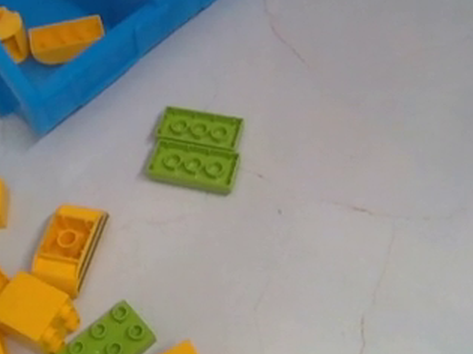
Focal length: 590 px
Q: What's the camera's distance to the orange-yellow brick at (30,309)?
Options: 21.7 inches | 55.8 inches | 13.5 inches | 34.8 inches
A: 13.5 inches
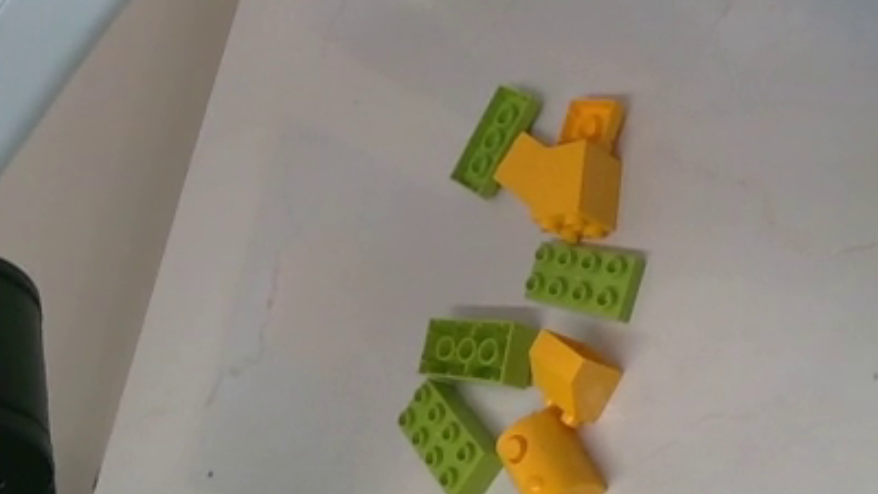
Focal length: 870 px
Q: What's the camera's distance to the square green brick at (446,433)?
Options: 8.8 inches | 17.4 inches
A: 17.4 inches
